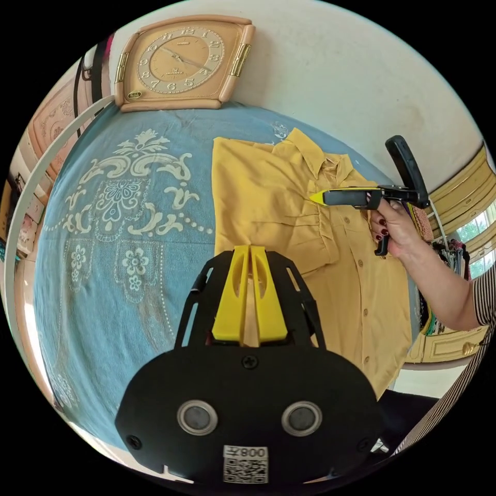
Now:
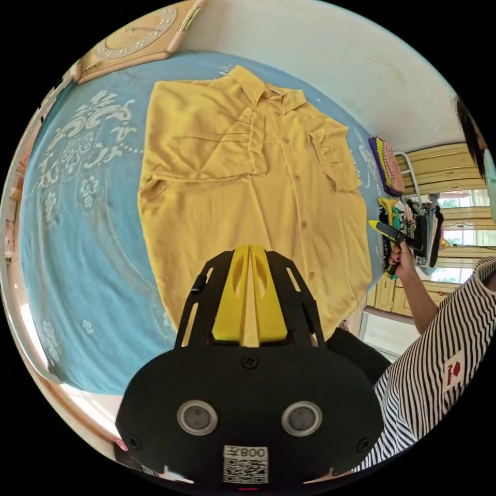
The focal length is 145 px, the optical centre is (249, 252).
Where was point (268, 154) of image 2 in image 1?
[337, 239]
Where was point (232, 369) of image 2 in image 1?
on the gripper
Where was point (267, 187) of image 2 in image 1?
[338, 278]
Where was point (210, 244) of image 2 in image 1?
hidden
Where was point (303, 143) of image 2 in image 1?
[360, 222]
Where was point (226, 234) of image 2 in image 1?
hidden
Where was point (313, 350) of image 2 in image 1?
on the gripper
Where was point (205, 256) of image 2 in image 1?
hidden
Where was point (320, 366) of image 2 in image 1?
on the gripper
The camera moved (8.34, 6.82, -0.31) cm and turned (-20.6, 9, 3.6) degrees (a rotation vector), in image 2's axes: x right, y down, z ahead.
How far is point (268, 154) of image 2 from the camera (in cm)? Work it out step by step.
Same point in image 1: (337, 239)
Lens distortion: too large to triangulate
Depth ≈ 24.2 cm
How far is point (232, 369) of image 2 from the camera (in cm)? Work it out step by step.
Same point in image 1: it moves with the camera, so can't triangulate
Depth ≈ 4.4 cm
